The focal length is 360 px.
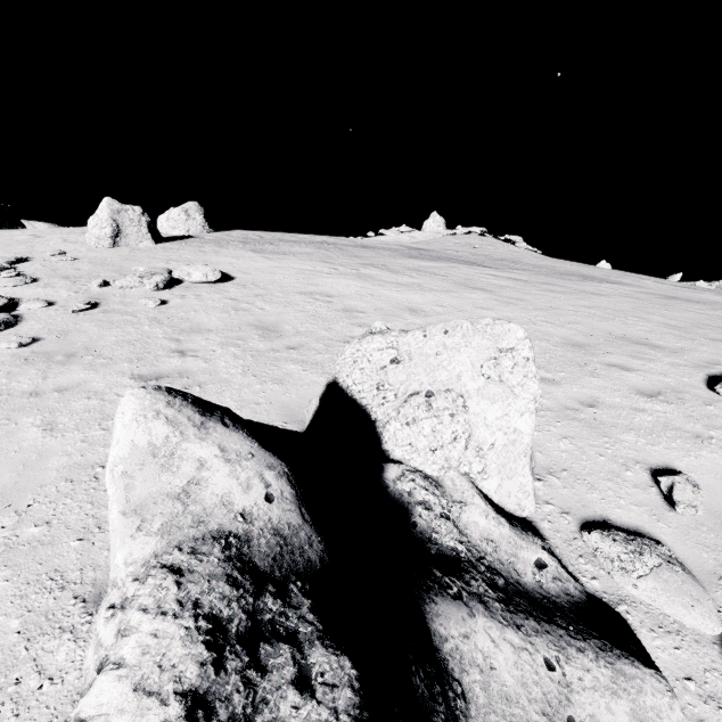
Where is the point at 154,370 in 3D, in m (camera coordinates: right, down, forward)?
(-4.01, 0.18, 7.08)

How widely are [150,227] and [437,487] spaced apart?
21.4m

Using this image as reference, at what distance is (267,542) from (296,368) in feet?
18.5

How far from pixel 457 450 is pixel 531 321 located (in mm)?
7434

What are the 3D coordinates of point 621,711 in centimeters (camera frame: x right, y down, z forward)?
(167, 224, 234)

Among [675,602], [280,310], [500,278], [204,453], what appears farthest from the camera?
[500,278]

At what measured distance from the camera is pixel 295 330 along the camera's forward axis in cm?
894

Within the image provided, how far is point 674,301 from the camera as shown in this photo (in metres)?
14.2

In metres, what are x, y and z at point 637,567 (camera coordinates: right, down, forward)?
(2.70, 2.02, 3.56)

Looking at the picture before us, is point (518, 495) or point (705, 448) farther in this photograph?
point (705, 448)

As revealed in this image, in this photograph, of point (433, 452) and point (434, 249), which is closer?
point (433, 452)

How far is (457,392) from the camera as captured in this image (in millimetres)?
4103

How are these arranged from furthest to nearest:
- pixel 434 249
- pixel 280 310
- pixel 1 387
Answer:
pixel 434 249, pixel 280 310, pixel 1 387

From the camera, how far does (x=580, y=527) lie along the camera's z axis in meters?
4.11

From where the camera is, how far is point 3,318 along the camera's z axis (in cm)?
901

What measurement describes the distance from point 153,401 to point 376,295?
413 inches

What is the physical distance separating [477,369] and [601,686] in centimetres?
272

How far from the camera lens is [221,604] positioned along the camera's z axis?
1.40m

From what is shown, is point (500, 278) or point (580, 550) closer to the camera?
point (580, 550)

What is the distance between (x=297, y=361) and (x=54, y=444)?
4018 mm

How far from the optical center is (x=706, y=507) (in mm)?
4387

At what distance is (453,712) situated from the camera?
195cm

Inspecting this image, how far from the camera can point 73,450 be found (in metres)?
5.12
